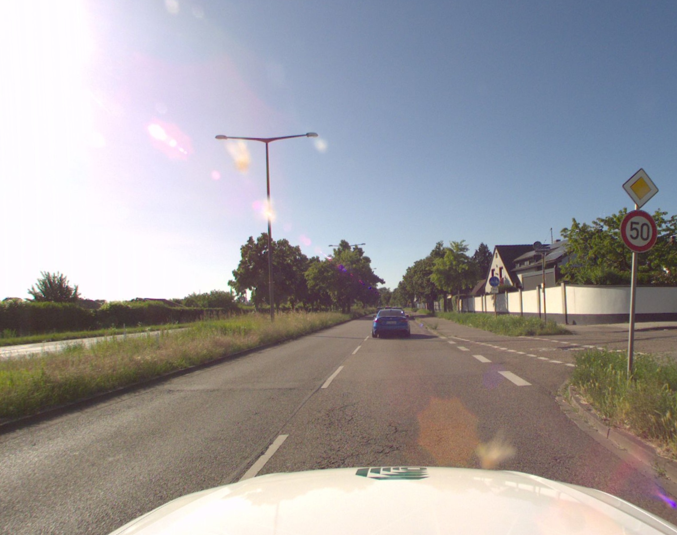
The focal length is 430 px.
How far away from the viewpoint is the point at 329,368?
10.6 metres

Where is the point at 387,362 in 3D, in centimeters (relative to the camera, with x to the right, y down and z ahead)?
(133, 246, 1105)

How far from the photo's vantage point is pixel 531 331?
55.7ft

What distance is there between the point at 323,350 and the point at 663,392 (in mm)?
11998

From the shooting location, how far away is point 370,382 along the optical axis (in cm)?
828

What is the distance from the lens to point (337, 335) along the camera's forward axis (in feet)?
80.1

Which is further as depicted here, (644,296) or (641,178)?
(644,296)

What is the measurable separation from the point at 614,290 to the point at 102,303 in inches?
1779

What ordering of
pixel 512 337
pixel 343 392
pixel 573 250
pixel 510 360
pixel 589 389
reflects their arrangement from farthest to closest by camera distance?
pixel 573 250
pixel 512 337
pixel 510 360
pixel 343 392
pixel 589 389

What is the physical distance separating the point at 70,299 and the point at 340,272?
95.9 feet

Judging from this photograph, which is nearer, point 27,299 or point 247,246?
point 27,299

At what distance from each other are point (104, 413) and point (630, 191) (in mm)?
8222

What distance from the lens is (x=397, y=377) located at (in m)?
8.71

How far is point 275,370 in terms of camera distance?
10.8 meters

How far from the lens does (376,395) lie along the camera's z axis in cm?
704

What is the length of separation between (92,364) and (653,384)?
31.1ft

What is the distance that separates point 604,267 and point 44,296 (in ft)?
152

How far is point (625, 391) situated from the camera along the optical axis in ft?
15.3

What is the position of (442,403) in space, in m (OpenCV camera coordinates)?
(1.56, 1.99, 6.19)

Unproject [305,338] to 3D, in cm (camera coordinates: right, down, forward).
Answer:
(-158, 362, 2231)

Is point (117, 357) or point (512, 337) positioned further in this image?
point (512, 337)

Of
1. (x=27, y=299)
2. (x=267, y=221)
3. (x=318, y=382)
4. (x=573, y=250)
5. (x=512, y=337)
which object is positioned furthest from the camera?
(x=27, y=299)

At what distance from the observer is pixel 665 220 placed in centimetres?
1741
